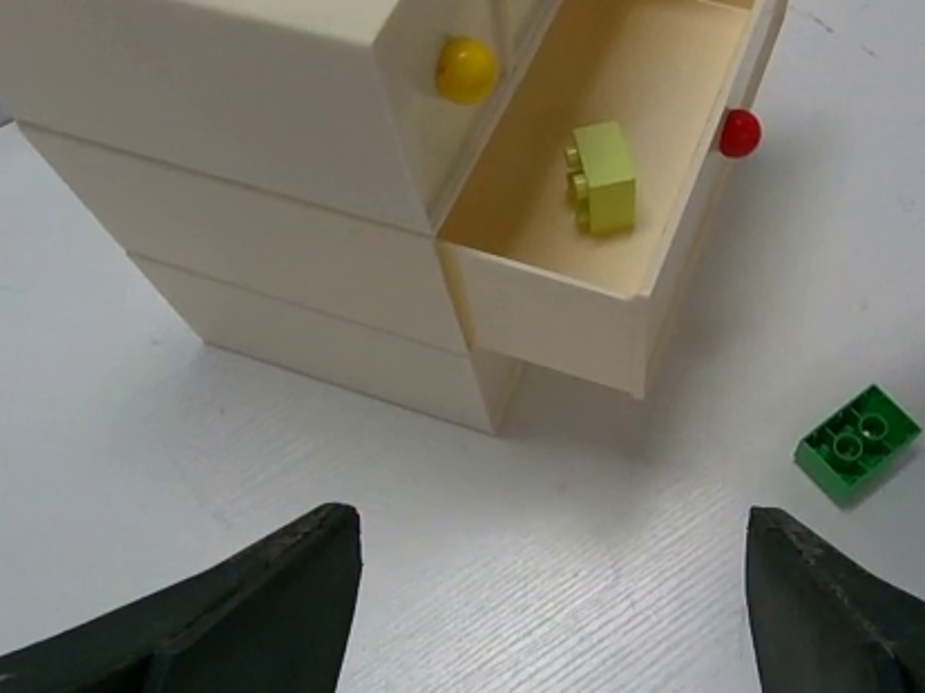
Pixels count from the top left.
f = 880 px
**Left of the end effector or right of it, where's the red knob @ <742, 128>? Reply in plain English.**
In the photo, the red knob @ <742, 128> is found to the right of the gripper.

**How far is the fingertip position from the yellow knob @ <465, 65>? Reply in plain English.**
From the fingertips, the distance to the yellow knob @ <465, 65> comes to 6.6 inches.

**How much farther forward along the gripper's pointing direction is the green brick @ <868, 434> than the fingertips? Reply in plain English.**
For the fingertips to be even with the green brick @ <868, 434>, the arm must advance 6.8 inches.

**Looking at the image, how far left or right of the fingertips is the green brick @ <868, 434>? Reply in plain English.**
Centering the tool tip on the green brick @ <868, 434> calls for a sideways translation of 5.4 inches to the right.

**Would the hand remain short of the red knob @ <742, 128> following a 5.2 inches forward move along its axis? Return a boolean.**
True

